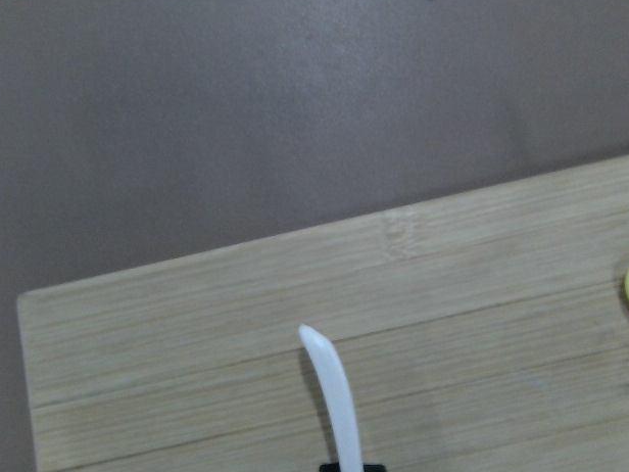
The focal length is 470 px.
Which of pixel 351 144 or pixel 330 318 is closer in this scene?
pixel 330 318

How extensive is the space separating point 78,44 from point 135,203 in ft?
0.250

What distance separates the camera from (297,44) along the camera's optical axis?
20.0 centimetres

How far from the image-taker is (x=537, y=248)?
168 mm

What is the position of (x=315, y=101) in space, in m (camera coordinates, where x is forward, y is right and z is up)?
(0.196, 0.000, 0.056)

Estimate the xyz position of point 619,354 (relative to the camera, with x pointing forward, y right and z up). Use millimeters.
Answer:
(163, 105, -41)

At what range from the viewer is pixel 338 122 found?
19.4cm

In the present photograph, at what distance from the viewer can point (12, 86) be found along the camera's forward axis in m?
0.201

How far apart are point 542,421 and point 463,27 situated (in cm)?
15.6

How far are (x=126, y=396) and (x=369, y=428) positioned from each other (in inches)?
3.34

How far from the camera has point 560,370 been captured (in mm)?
163

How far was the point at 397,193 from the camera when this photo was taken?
19.0cm

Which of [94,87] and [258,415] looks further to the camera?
[94,87]

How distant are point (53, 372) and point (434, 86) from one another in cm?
18.2

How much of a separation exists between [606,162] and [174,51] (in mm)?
177

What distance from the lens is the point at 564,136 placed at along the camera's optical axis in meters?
0.191

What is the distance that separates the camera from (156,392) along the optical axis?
0.165 m

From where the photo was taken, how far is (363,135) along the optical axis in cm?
19.3

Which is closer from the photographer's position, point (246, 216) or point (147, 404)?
point (147, 404)

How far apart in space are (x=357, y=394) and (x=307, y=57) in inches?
5.35

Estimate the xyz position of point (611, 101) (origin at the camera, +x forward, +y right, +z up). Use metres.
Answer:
(0.192, 0.121, 0.055)
